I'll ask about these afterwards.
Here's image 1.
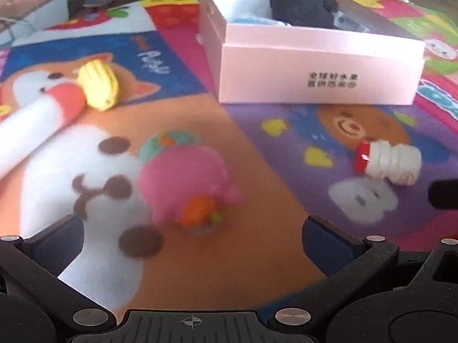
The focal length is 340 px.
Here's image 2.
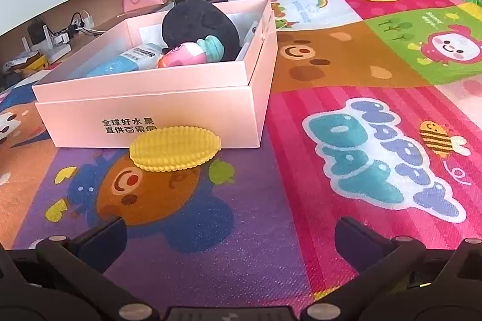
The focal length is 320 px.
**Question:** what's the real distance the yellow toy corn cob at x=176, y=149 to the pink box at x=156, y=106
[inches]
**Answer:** 1.4 inches.

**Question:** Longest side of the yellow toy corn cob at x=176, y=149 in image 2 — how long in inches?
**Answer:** 2.6 inches.

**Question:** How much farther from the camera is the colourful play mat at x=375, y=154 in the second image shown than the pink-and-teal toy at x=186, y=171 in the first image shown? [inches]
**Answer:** 1.7 inches.

